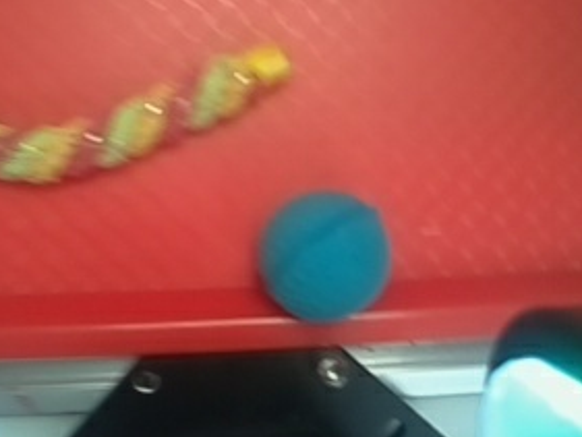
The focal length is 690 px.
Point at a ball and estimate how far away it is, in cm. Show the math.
Position in the image: (326, 255)
Endpoints: (259, 257), (390, 257)
Size in pixels = 390 - 259 = 131 px
Actual size ≈ 3.8 cm
Depth = focal length × actual size / size in pixels = 690 × 3.8 / 131 = 20.0 cm
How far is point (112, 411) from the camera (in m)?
0.206
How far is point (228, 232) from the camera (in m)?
0.229
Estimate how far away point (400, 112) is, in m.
0.233
